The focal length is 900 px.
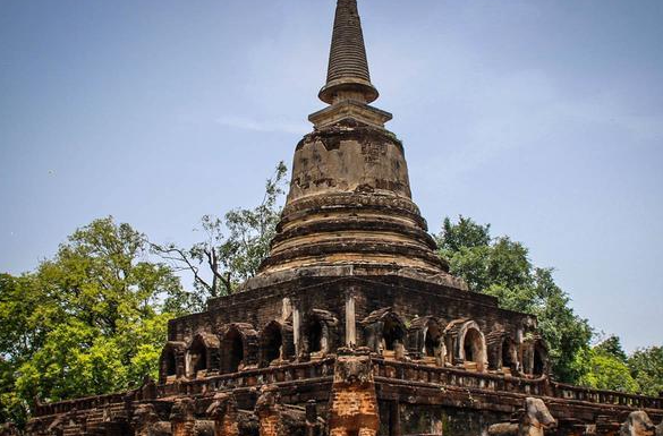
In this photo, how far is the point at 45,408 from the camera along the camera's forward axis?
26.2 m

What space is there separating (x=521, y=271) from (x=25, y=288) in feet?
68.1

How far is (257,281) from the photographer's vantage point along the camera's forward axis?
2551cm

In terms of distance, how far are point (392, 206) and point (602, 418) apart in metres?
8.60

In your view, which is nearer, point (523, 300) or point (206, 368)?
point (206, 368)

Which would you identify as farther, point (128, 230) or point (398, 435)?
point (128, 230)

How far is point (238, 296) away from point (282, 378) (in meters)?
5.67

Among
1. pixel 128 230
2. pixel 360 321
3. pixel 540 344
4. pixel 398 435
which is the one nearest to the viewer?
pixel 398 435

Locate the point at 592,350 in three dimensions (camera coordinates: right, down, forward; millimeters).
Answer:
(11935, 6074, 40818)

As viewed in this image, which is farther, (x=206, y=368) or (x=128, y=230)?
(x=128, y=230)

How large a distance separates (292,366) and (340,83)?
12276 mm

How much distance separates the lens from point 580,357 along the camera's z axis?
3770 centimetres

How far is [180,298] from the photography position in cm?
4017

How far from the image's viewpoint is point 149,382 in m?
24.4

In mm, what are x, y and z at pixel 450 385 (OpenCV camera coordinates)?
(2564, 3615, 19266)

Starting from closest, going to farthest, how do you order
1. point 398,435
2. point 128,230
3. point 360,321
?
point 398,435
point 360,321
point 128,230

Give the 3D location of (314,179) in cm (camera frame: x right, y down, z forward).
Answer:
(-52, -118, 2776)

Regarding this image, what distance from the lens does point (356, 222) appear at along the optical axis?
25.9m

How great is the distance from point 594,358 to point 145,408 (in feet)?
80.3

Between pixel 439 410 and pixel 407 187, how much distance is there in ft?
35.3

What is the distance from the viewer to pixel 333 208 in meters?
26.5

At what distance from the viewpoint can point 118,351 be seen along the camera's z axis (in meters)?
30.8

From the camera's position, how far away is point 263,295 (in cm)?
2390
